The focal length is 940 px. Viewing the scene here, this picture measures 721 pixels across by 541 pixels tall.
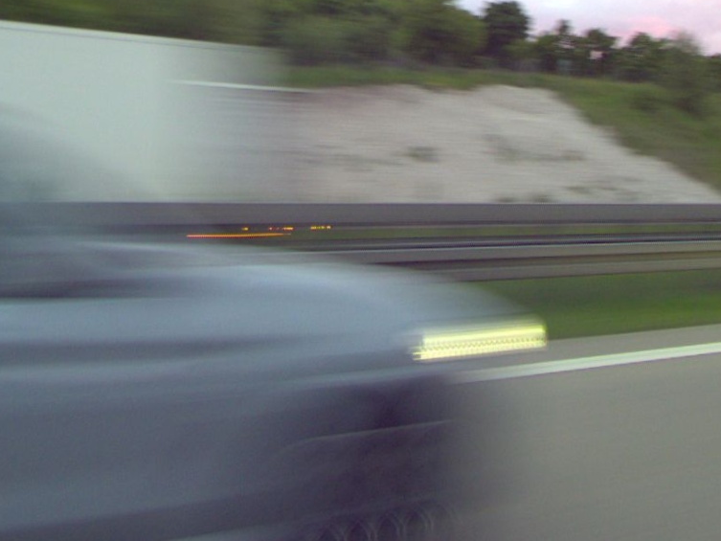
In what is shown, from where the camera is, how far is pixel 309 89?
1791cm

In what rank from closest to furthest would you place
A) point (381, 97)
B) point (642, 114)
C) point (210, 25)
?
point (210, 25)
point (381, 97)
point (642, 114)

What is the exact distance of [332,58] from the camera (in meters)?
65.5

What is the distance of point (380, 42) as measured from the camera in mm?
68284

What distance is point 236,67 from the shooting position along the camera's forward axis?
16.9 m

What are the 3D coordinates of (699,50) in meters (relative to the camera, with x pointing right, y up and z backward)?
(24.83, 15.70, -69.69)

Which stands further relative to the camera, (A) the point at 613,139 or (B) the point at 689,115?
(B) the point at 689,115

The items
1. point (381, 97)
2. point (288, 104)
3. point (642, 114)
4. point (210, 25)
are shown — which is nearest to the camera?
point (288, 104)

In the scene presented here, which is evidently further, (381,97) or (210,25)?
(381,97)

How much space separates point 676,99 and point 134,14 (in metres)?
43.0

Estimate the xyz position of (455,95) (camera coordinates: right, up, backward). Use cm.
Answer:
(599, 1081, -5990)

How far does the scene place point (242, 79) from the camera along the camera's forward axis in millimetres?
16999

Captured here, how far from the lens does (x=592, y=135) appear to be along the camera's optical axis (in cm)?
5944

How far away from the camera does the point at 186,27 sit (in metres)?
46.2

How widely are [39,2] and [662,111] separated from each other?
1771 inches

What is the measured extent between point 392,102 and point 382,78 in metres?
4.10

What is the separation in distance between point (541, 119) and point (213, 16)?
22954mm

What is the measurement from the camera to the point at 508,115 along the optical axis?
59584mm

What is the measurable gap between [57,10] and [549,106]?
34218 mm

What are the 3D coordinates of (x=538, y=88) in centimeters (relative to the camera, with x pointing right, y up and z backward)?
(1247, 1241, -6630)

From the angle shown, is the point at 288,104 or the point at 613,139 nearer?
the point at 288,104

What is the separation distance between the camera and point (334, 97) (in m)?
23.4

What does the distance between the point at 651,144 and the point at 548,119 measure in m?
6.52
